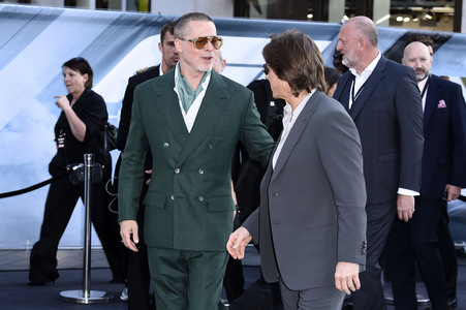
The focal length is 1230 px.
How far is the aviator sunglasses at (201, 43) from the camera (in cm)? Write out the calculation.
Opposite edges: (179, 39), (223, 39)
Real size ≈ 17.6 cm
Size in the image = 223 − 179 = 44 px
Distance = focal length × real size / size in the image = 1230 × 17.6 / 44 = 492.0 cm
